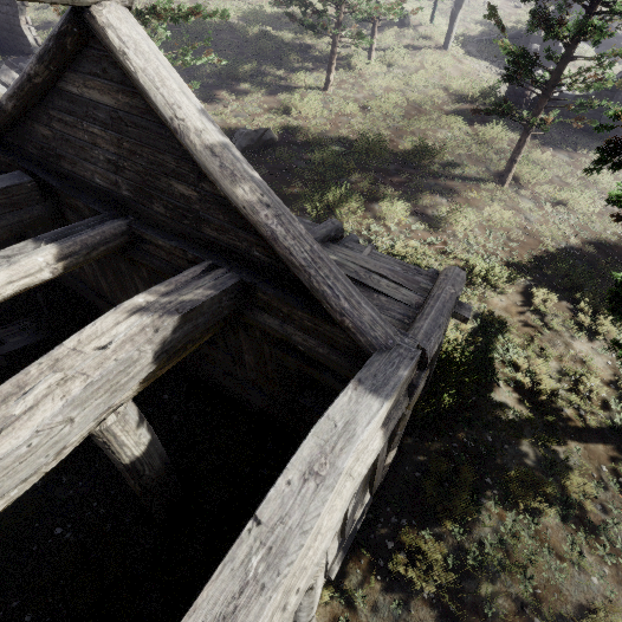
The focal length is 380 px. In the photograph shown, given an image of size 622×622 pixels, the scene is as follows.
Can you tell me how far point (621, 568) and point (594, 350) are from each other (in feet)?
16.5

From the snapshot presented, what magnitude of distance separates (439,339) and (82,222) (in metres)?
5.10

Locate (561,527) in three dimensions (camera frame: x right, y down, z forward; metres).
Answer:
(4.37, 3.77, 6.79)

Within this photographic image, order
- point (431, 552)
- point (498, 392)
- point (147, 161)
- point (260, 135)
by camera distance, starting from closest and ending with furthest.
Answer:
point (147, 161) < point (431, 552) < point (498, 392) < point (260, 135)

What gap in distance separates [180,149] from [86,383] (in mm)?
2790

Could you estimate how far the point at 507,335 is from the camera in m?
9.68

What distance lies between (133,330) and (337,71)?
74.0ft

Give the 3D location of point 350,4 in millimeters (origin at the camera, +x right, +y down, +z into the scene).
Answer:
(1844, -14364, 17219)

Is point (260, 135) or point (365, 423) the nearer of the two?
point (365, 423)

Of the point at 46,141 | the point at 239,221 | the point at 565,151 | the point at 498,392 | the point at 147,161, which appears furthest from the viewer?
the point at 565,151

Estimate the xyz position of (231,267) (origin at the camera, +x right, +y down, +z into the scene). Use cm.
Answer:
(-101, -56, 478)

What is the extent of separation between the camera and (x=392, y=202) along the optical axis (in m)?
13.2

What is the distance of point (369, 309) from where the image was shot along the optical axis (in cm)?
411

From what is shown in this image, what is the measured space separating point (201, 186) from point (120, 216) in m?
1.80

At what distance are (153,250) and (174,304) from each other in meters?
1.79

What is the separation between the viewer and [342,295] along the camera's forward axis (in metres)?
4.05

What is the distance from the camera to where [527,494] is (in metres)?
7.01

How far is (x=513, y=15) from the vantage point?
3420cm

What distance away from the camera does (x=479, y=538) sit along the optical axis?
6.55 metres

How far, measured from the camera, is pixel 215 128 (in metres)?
4.16

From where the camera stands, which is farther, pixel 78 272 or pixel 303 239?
pixel 78 272

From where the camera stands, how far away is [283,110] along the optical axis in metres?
17.2

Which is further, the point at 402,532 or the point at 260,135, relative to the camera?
the point at 260,135
